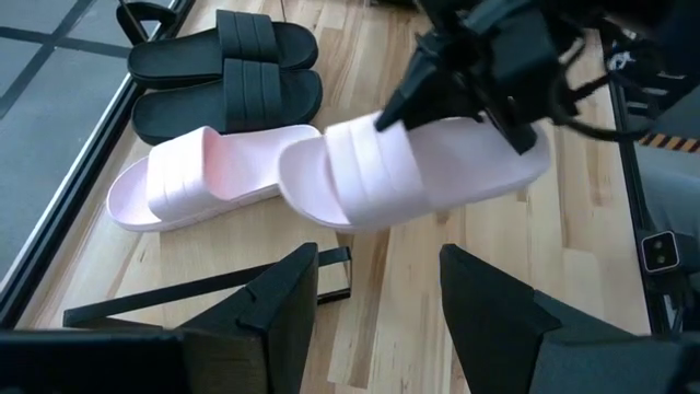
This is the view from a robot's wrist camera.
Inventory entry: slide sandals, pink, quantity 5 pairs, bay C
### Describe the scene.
A wooden tabletop holds a pair of black slide sandals and a pale pink slide, while a black robotic gripper holds a matching pink slide above the surface. A black metal frame or bar lies on the table, and the dark jaws of the camera's own gripper show at the bottom. A grey tiled floor is visible at the left.

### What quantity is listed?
5 pairs

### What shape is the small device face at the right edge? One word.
Square

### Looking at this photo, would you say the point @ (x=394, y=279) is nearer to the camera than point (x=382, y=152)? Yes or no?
No.

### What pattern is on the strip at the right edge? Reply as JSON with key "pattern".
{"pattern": "diagonal stripes"}

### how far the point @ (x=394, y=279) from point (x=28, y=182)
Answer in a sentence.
Measured in 3D, the distance from the point @ (x=394, y=279) to point (x=28, y=182) is 1.731 metres.

